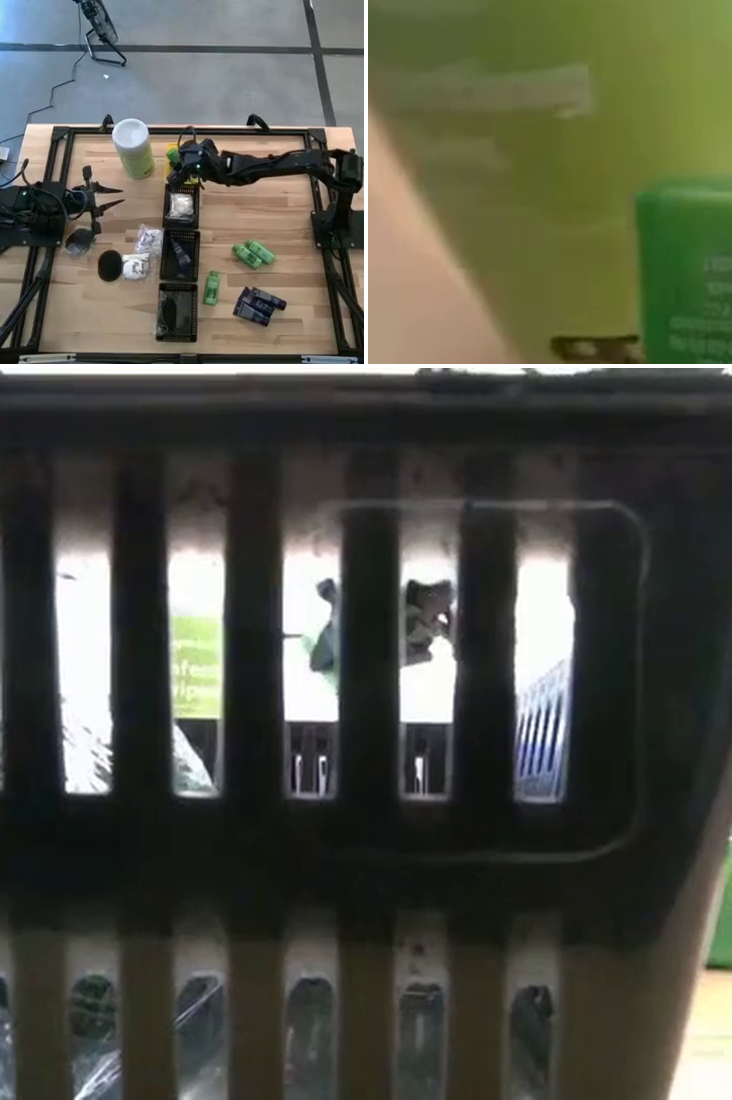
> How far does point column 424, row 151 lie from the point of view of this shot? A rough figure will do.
approx. 19 cm
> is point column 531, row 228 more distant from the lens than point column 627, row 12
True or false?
true
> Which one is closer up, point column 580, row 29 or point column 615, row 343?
point column 580, row 29
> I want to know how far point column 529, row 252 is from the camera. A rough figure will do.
approx. 20 cm
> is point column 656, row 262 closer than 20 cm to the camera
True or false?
true
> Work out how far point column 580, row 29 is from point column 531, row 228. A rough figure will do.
approx. 6 cm
